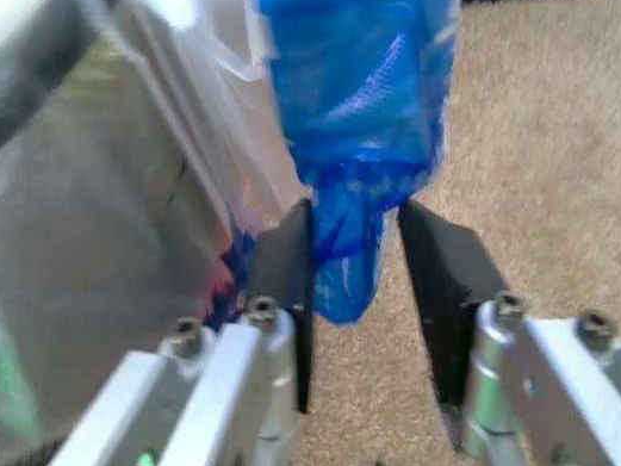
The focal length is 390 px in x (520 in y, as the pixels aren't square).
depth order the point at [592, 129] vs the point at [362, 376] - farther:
the point at [592, 129]
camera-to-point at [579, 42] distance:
40 cm
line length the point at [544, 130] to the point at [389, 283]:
19 cm
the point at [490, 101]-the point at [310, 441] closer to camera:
the point at [310, 441]
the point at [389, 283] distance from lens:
33 cm
